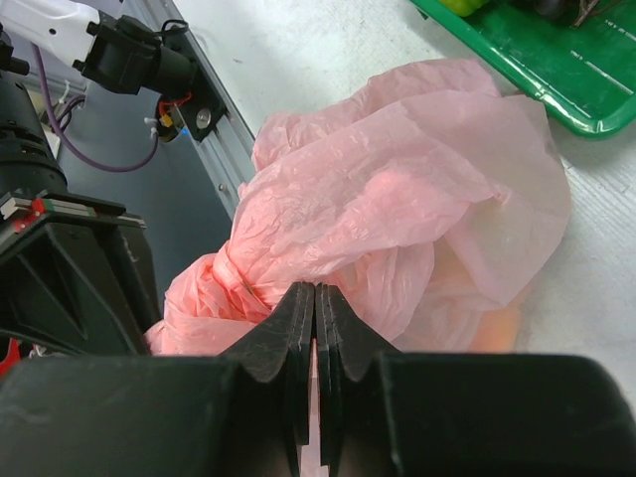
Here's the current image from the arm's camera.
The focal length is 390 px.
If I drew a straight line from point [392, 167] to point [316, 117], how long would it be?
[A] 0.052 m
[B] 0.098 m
A
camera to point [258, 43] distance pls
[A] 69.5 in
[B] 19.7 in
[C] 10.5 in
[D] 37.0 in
B
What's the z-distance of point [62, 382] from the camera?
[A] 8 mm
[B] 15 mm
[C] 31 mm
C
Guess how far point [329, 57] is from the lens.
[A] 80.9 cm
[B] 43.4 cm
B
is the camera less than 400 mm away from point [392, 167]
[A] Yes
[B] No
A
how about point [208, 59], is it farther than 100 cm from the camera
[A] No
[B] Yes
A
